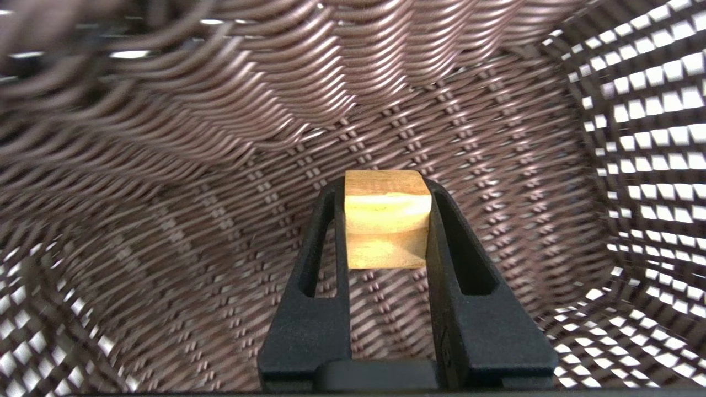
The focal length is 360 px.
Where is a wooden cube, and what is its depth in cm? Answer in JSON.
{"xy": [388, 196], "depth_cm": 10.3}
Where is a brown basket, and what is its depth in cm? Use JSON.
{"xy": [190, 109], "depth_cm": 9.9}
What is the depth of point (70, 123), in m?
0.083
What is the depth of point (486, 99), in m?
0.148
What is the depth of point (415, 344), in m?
0.173
